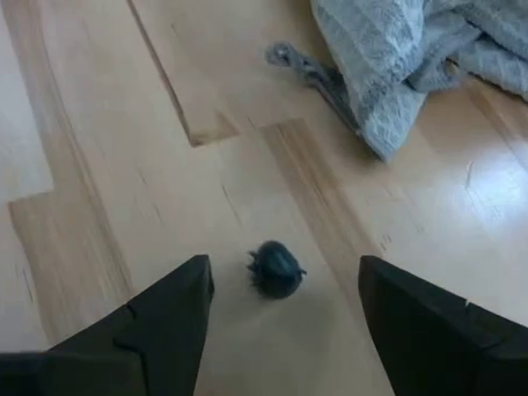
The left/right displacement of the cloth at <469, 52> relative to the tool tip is 0.080 m right.
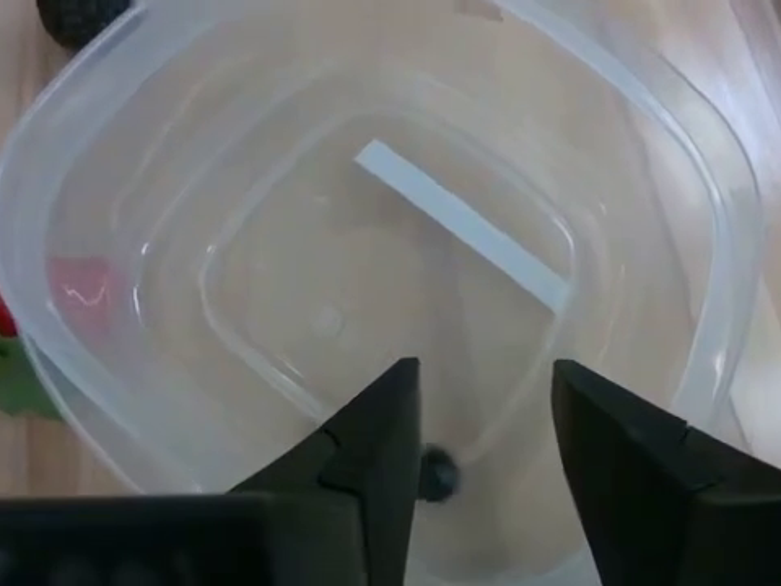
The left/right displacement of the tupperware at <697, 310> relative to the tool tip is 0.081 m right.
